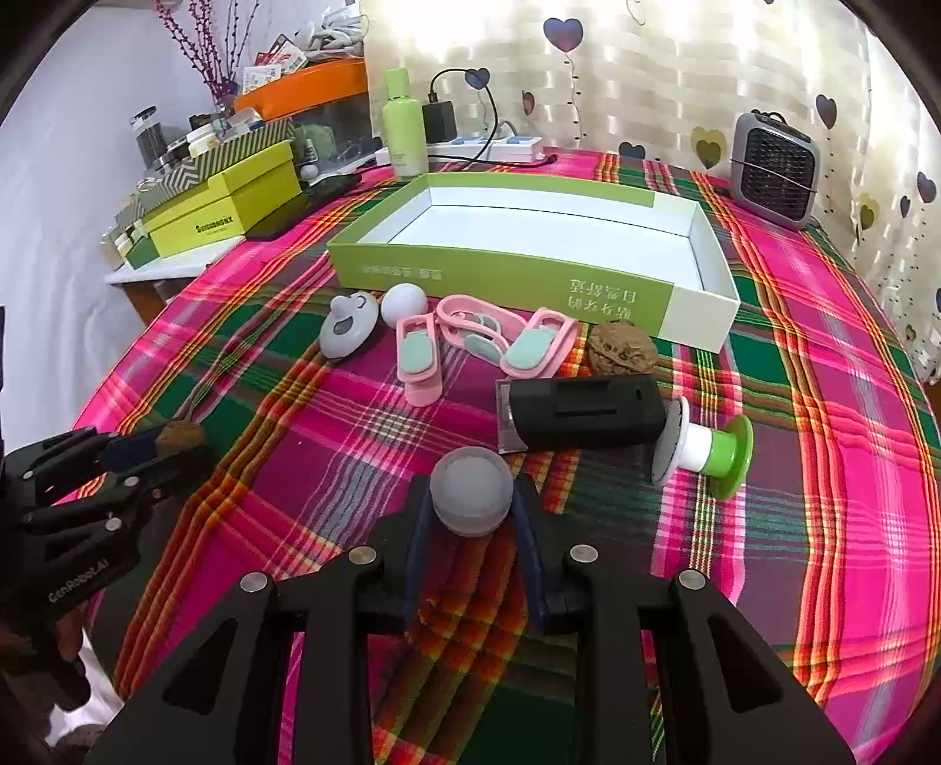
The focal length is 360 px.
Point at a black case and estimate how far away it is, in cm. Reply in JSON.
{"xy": [579, 412], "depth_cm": 12.5}
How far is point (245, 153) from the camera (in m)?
0.354
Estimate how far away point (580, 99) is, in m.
0.407
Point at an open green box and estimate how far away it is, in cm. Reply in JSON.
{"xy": [500, 277], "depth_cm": 18.1}
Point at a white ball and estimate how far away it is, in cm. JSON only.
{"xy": [404, 303], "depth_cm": 17.9}
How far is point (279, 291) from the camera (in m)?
0.249
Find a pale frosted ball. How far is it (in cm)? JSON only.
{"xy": [471, 490], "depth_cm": 11.3}
